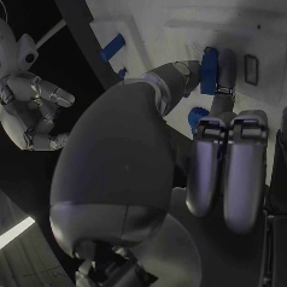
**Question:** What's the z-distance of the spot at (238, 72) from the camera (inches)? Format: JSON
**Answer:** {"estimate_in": 4.4}

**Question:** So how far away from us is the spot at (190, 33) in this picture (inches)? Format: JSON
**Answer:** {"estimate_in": 4.8}

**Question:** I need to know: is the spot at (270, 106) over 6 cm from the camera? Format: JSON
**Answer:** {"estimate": true}

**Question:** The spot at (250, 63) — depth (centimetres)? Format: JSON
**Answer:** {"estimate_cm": 9.5}

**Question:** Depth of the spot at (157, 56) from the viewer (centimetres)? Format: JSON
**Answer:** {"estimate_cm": 20.1}

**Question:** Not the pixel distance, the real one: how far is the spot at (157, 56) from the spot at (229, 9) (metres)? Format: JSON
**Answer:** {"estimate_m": 0.123}

